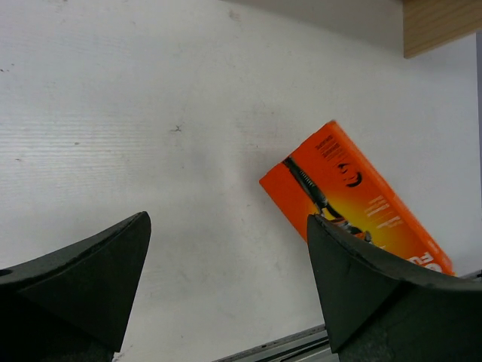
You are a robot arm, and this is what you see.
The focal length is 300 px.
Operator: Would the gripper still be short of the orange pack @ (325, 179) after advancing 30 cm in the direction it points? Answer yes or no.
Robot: No
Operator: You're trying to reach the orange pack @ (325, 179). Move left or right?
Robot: Right, that's it.
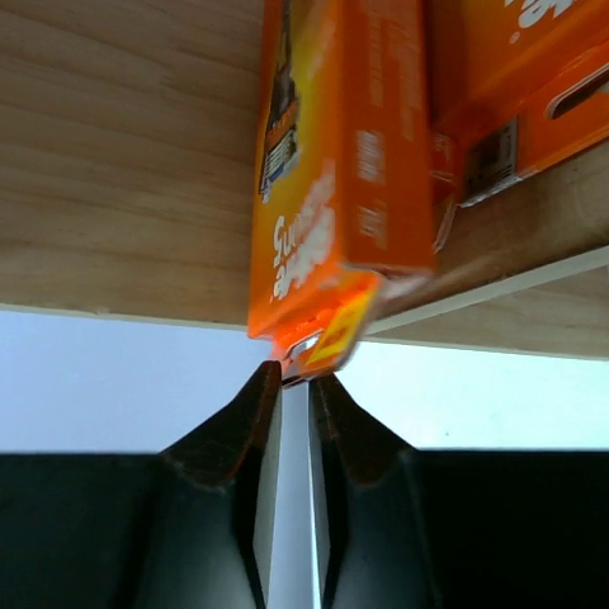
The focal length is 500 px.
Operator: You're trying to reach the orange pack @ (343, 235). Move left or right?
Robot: Right, that's it.
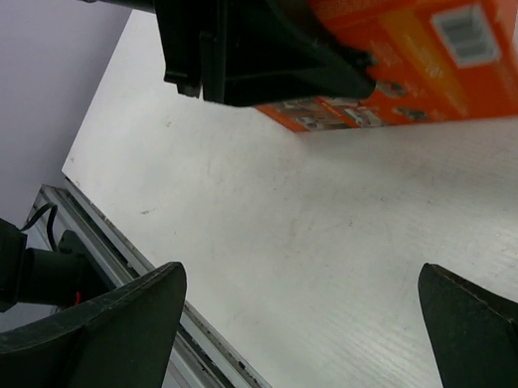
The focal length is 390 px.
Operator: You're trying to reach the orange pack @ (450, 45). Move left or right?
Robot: Right, that's it.
